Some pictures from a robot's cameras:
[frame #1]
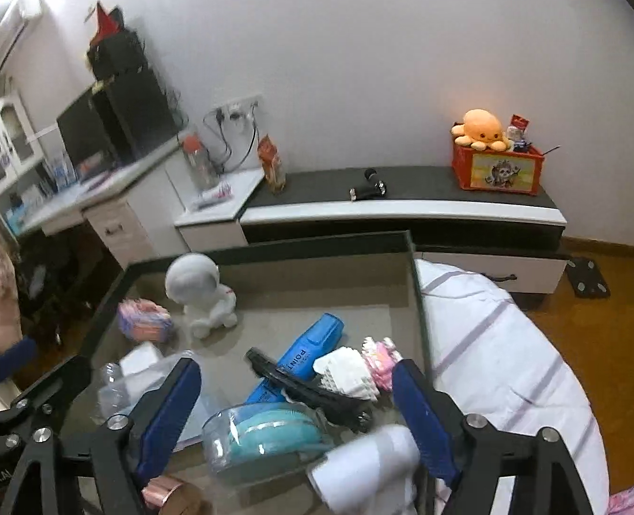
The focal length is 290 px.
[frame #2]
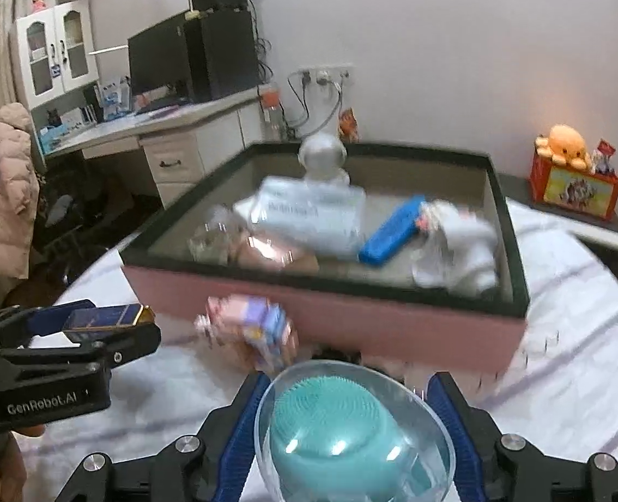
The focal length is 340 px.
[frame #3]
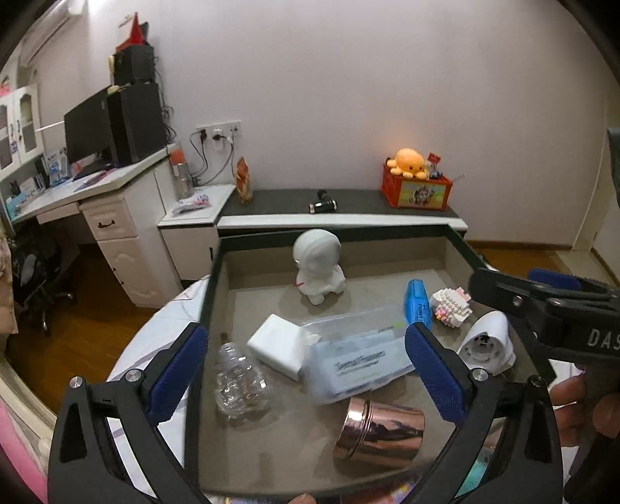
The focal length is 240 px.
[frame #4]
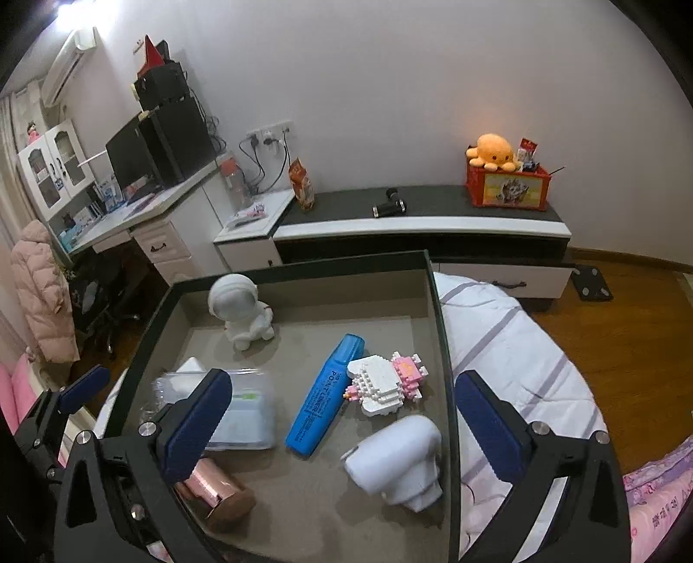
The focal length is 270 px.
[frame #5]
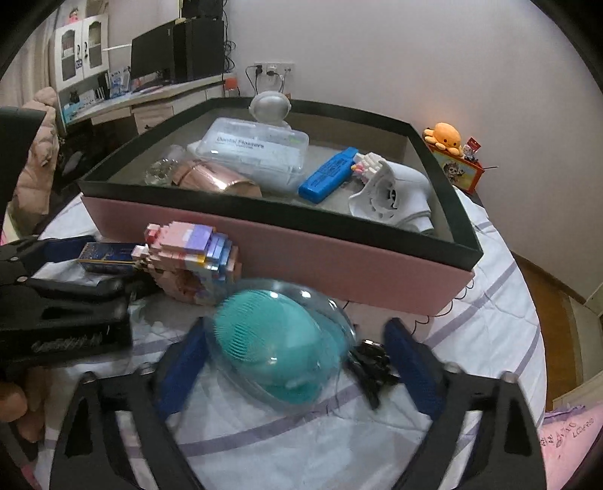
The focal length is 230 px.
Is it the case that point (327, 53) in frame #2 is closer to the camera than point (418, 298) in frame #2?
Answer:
No.
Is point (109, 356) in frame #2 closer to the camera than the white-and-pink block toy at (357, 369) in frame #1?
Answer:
Yes.
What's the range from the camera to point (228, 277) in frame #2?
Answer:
19.6 cm.
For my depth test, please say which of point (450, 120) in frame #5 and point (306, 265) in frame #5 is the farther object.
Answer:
Point (450, 120) in frame #5.
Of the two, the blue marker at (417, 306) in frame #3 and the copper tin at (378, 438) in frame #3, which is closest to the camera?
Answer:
The copper tin.
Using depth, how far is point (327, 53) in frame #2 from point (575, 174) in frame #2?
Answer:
103.6 cm.
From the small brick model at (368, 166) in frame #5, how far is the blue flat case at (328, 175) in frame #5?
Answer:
3.8 cm.
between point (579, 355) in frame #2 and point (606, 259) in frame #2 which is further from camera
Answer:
Point (606, 259) in frame #2.
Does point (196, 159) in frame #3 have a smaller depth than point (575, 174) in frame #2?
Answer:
No.
